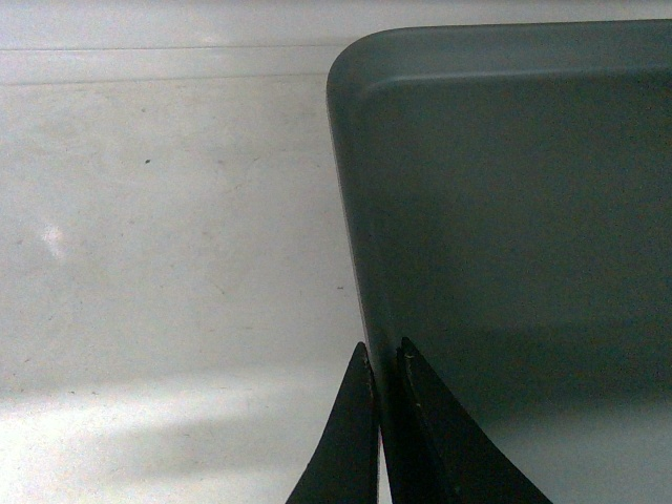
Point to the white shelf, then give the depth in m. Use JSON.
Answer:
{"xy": [158, 230], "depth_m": 0.219}

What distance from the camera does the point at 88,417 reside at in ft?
0.553

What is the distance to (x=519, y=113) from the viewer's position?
15.8 centimetres

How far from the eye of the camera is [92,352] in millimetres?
183

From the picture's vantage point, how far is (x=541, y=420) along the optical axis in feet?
0.325

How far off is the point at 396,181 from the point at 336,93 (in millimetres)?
40

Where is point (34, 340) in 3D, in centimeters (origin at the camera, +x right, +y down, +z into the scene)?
(-13.6, 3.6, 18.5)

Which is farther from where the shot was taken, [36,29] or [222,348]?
[36,29]

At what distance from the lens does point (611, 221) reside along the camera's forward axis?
5.20 inches

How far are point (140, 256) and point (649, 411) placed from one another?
0.210 m

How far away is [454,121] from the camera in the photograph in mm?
152

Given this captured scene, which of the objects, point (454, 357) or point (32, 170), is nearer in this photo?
point (454, 357)

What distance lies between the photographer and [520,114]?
15.7cm

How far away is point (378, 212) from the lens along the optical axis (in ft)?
0.421

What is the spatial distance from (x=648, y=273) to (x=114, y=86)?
0.309 metres

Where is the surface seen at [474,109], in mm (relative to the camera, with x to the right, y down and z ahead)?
(48, -56, 156)

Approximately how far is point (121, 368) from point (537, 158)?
18.5 centimetres

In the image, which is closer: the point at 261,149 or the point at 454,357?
the point at 454,357
